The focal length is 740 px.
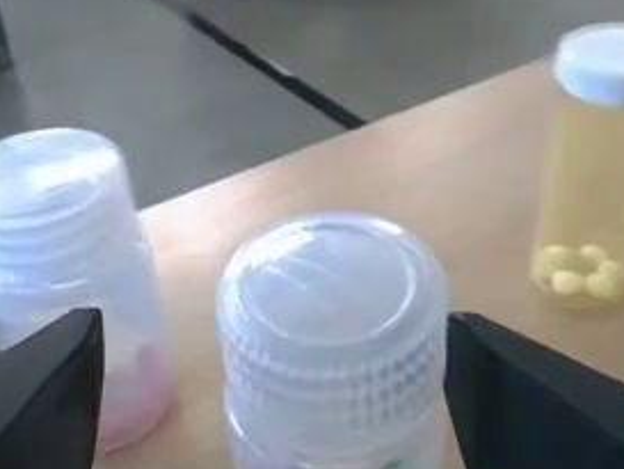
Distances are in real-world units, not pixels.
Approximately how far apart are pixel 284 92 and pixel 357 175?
88.61 inches

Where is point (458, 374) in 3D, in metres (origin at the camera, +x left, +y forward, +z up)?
(-0.020, 0.105, -0.019)

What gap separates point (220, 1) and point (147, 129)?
1.052 meters

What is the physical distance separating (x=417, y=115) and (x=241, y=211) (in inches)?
3.09

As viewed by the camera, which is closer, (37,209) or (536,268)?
(37,209)

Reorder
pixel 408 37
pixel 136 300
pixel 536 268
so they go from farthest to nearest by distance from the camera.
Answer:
pixel 408 37
pixel 536 268
pixel 136 300

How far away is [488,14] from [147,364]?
112.70 inches

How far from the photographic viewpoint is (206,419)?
0.162 metres

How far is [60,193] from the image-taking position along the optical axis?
12.5cm

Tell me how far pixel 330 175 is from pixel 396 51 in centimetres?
247.0

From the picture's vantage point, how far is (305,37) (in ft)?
8.996

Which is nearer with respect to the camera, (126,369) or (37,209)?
(37,209)

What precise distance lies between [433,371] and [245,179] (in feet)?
0.445

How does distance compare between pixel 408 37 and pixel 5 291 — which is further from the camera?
pixel 408 37

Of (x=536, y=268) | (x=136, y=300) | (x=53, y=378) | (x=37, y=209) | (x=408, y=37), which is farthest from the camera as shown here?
(x=408, y=37)

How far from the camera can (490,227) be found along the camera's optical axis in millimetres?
211

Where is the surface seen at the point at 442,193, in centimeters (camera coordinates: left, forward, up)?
(-3.7, 22.5, 1.2)

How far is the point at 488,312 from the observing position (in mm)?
185

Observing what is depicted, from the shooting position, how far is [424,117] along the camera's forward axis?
0.856 feet

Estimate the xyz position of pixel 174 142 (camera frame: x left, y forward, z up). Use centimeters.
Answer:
(42.1, 222.2, 27.9)

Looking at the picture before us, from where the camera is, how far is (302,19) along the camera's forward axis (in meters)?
2.882

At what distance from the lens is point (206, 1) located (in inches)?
122.78

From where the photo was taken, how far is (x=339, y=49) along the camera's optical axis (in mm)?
2652
